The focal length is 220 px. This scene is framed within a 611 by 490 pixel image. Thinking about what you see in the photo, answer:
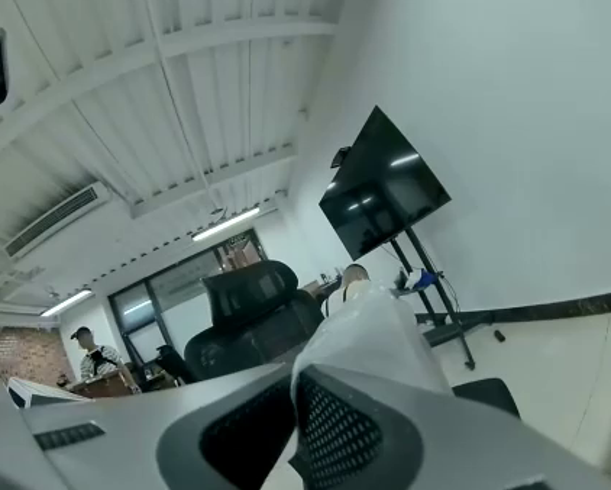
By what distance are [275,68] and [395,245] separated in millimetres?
1921

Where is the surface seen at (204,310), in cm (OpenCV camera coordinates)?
(-176.8, 116.0, 353.2)

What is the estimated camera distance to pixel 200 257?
3730 millimetres

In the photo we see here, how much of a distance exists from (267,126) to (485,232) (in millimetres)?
2408

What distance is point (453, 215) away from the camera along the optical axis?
4.424 feet

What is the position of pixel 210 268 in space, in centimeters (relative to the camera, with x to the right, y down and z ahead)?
(-171.4, 43.1, 373.1)

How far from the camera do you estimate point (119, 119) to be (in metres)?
1.300

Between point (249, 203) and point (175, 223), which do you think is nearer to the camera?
point (175, 223)

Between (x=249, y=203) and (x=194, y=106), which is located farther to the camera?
(x=249, y=203)

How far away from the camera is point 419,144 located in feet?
4.430

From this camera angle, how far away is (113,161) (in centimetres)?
158.3

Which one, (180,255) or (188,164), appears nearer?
(188,164)

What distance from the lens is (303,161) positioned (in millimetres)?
2935

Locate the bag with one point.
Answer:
(364,332)

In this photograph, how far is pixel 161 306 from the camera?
335.4 centimetres

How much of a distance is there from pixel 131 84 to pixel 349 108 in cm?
178.7

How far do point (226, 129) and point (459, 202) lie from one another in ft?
7.439

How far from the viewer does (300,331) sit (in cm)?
66.7
